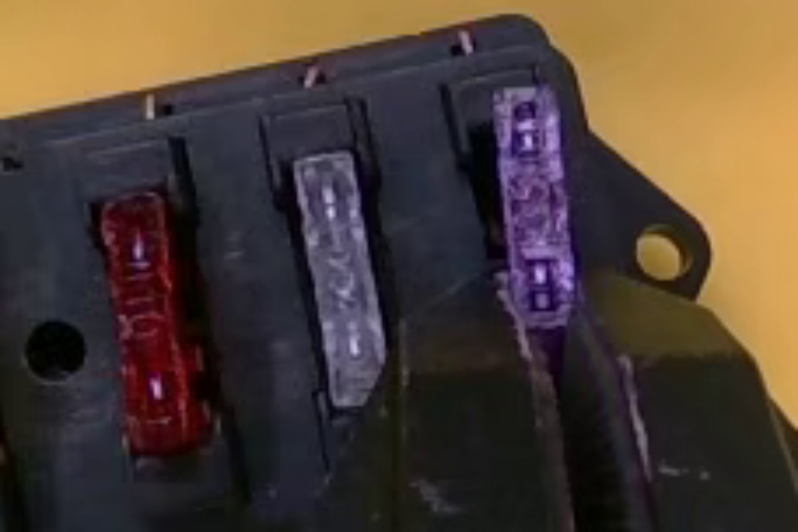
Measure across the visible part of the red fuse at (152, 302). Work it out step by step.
Physical span ~ 2.3 cm
Opposite edges: (138, 195), (172, 452)
Span in the image = sqrt((172 - 138)**2 + (452 - 195)**2) = 259 px
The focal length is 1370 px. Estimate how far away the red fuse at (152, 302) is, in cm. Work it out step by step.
Distance = focal length * physical span / span in the image = 1370 * 2.3 / 259 = 12.2 cm
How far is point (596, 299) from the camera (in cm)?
9.4
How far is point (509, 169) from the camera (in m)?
0.111
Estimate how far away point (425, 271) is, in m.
0.122
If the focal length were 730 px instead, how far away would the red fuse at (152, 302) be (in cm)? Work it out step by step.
Distance = focal length * physical span / span in the image = 730 * 2.3 / 259 = 6.5 cm
